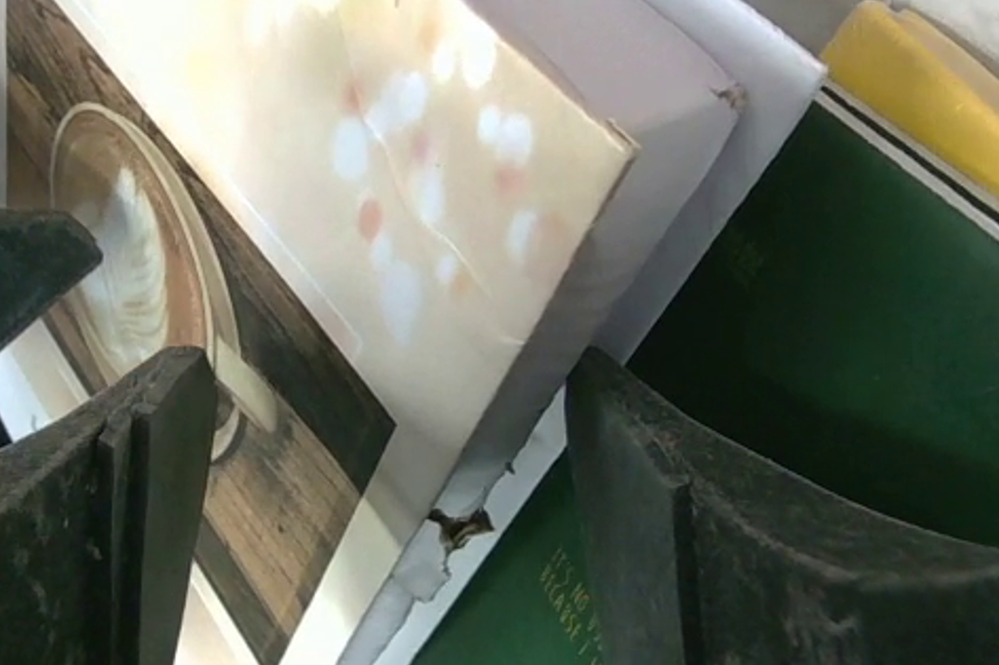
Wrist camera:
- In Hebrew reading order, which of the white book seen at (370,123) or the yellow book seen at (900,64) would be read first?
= the yellow book
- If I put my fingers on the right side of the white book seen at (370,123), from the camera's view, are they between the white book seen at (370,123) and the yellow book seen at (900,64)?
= yes
